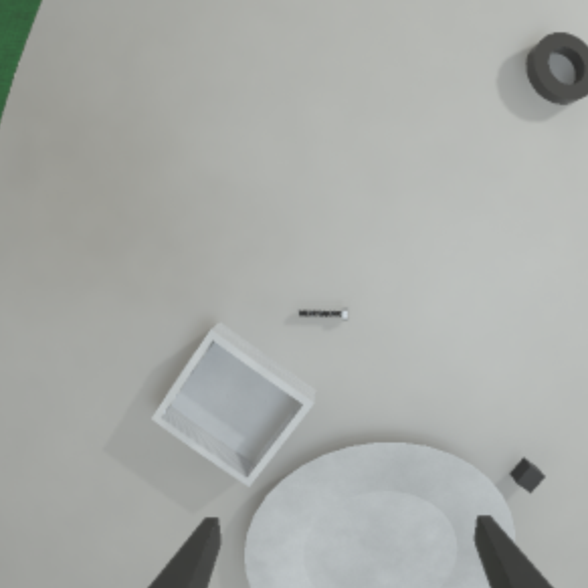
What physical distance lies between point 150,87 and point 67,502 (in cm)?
37.8

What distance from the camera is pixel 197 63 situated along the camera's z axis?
1.294 ft

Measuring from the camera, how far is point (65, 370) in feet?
1.43

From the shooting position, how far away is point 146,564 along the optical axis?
45.5 cm

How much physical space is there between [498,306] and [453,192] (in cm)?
9.6

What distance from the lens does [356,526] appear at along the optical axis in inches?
16.88

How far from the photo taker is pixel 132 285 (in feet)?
1.38

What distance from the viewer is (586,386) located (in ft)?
1.32

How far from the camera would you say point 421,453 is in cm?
40.4

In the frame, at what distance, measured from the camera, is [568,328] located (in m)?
0.40

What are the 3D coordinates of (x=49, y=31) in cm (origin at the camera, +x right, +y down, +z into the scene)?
(-21.8, -23.0, 39.9)

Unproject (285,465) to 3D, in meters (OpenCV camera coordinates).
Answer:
(-0.008, 0.143, 0.430)
